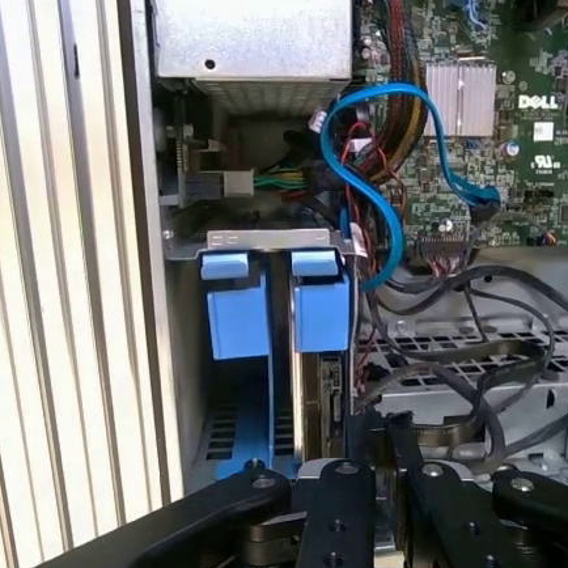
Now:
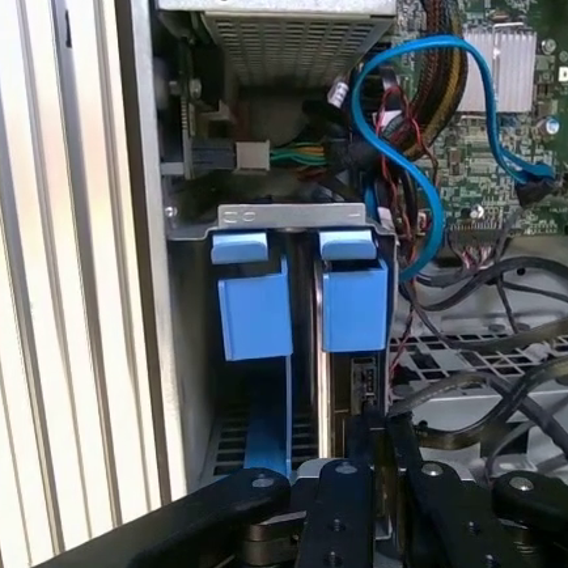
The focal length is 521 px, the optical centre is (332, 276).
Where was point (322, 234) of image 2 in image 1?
[294, 254]
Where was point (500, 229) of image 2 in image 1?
[467, 241]
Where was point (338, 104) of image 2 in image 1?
[318, 130]
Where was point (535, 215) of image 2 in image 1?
[499, 228]
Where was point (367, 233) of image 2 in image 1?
[331, 253]
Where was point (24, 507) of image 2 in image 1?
[35, 492]
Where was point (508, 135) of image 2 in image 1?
[473, 156]
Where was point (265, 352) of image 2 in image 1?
[247, 352]
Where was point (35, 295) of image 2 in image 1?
[46, 300]
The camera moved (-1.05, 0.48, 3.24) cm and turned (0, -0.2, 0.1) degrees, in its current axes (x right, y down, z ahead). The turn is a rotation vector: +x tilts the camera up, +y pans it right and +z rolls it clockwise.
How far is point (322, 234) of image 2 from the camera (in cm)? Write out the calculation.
Match in image 1: (294, 254)
Lens distortion: small
Without the rotation = (294, 254) rotated by (0, 0.2, -0.1) degrees = (296, 254)
Parallax in x = 296 − 322 = -26 px
Pixels from centre = 296 − 332 = -36 px
Depth = (focal length × move right − pixels from centre × move ahead) / parallax = (521 × (-1.05) − (-36) × 3.24) / (-26) = (-547.05 − (-116.64)) / (-26) = -430.41 / (-26) = 16.6 cm
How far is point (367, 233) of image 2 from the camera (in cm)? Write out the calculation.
Match in image 1: (331, 253)
Lens distortion: small
Without the rotation = (331, 253) rotated by (0, 0.2, -0.1) degrees = (333, 253)
Parallax in x = 333 − 367 = -34 px
Pixels from centre = 333 − 332 = 1 px
Depth = (focal length × move right − pixels from centre × move ahead) / parallax = (521 × (-1.05) − 1 × 3.24) / (-34) = (-547.05 − 3.24) / (-34) = -550.29 / (-34) = 16.2 cm
